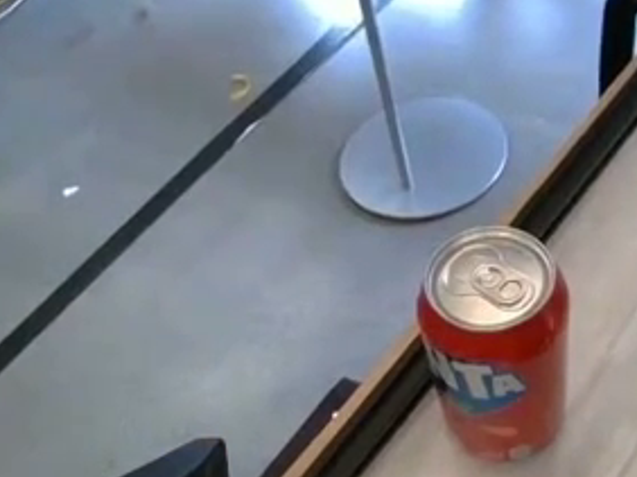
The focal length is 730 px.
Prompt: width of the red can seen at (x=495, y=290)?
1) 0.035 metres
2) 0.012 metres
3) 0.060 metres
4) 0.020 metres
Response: 3

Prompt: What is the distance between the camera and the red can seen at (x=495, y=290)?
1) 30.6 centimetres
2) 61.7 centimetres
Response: 1

